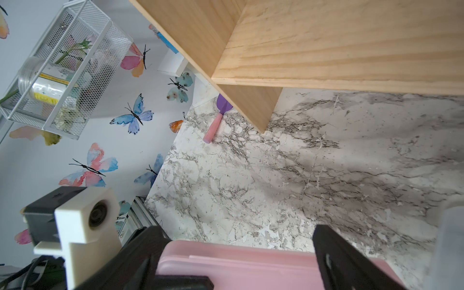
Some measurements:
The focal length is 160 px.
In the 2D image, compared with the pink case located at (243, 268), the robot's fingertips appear higher.
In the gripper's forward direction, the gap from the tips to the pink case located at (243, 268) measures 0.8 cm.
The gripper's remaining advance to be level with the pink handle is 41.7 cm.
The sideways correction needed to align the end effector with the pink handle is 6.6 cm left.
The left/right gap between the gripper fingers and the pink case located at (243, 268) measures 0.7 cm right.
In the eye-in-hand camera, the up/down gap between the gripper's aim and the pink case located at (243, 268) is 4.5 cm down.
